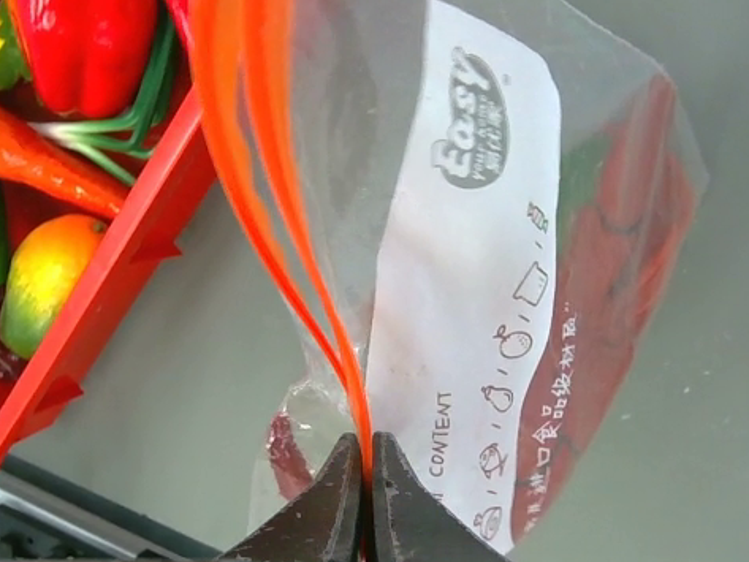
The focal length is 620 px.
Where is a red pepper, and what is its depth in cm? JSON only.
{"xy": [87, 26], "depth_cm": 30.6}
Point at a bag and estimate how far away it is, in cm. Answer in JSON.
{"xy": [477, 243], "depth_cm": 14.8}
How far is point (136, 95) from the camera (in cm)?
35.1
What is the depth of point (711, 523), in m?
0.32
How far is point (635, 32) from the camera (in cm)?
28.2
